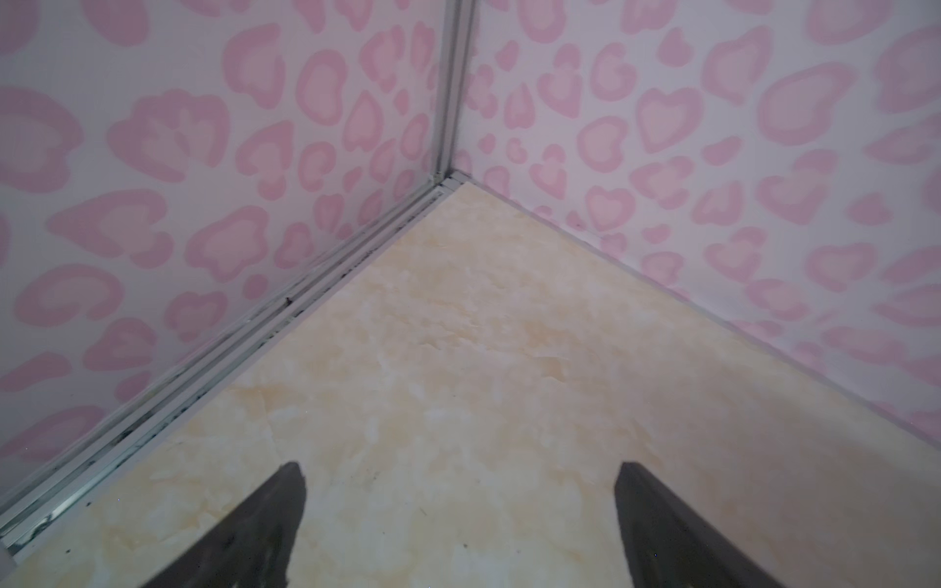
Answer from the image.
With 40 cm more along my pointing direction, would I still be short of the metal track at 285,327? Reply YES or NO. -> NO
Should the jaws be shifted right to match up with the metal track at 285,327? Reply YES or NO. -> NO
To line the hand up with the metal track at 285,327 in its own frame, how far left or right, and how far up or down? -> left: 19.7 cm, down: 11.0 cm
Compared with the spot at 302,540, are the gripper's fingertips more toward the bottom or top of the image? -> top
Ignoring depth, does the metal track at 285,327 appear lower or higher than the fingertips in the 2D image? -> higher
